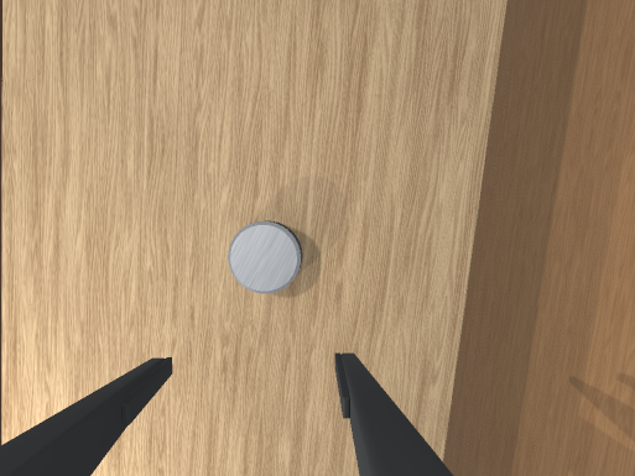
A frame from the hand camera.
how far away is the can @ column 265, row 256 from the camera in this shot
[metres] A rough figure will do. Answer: About 0.39 m
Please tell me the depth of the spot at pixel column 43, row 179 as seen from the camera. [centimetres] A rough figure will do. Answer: About 43 cm
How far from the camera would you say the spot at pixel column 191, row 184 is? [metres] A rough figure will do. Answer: About 0.43 m
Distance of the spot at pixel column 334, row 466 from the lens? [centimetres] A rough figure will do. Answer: About 44 cm
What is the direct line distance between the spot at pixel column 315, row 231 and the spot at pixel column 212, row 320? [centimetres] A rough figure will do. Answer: About 17 cm
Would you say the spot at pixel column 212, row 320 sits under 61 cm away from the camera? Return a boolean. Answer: True
